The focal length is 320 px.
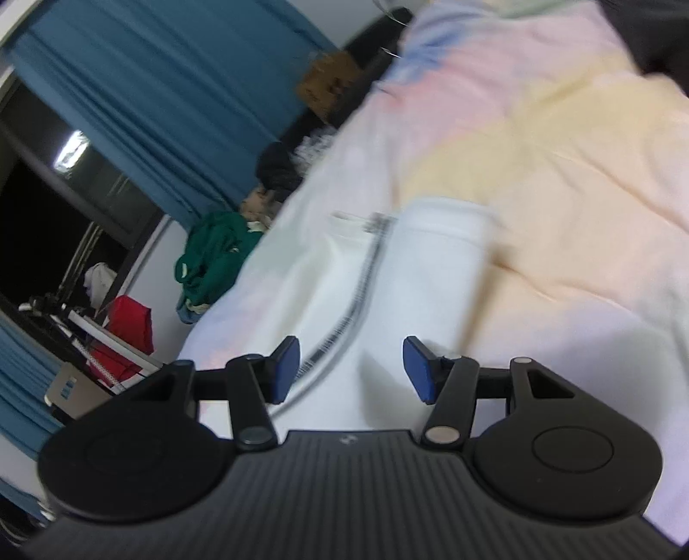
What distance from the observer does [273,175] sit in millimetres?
1239

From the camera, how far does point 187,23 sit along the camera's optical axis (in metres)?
1.192

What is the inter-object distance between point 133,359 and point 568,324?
47.71 inches

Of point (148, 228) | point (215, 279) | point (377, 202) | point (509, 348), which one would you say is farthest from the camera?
point (148, 228)

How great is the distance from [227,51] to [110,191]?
3.261ft

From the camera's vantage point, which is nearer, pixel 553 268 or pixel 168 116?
pixel 553 268

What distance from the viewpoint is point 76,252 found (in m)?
1.492

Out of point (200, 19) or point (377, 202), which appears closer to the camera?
point (377, 202)

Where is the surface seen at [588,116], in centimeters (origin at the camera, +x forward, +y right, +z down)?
(20.8, 21.5, -14.0)

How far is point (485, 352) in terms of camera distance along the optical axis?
179 millimetres

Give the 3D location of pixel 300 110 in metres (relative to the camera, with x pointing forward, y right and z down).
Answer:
(1.637, -0.282, -0.897)

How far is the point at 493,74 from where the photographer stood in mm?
345

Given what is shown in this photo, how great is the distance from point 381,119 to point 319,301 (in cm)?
33.9

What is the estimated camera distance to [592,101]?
207 mm

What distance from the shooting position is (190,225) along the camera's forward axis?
4.738 feet

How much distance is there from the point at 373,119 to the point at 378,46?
112.2 cm

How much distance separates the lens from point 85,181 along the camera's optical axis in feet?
4.161

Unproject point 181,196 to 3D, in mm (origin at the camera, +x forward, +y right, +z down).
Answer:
(1391, -825, -360)

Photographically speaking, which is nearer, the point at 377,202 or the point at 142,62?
the point at 377,202

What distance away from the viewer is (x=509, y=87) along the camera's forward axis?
309 millimetres

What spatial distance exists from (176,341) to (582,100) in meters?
1.826

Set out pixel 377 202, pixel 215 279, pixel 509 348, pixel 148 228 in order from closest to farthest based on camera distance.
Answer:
pixel 509 348, pixel 377 202, pixel 215 279, pixel 148 228

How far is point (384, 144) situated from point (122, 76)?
159.2 cm
